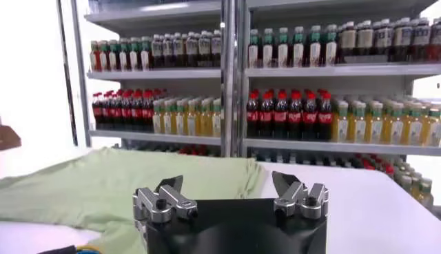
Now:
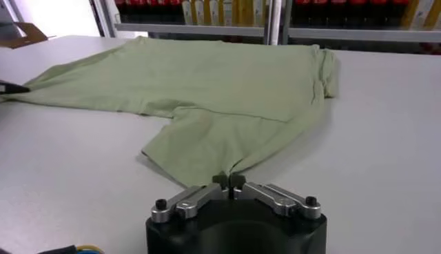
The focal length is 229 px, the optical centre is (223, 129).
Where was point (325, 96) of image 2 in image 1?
hidden
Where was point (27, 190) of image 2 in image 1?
out of view
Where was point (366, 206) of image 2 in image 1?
out of view
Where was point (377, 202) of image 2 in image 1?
out of view
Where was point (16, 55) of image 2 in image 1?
out of view
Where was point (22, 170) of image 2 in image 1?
out of view
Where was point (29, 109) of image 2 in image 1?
out of view
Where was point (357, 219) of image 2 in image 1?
out of view
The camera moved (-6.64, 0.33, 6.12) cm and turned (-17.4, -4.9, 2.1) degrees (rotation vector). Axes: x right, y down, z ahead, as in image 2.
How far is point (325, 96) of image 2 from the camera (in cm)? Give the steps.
Same point in image 1: hidden, so can't triangulate
Depth ≈ 36.7 cm
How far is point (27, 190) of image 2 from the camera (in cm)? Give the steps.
Same point in image 1: out of view, so can't triangulate
Depth ≈ 24.0 cm
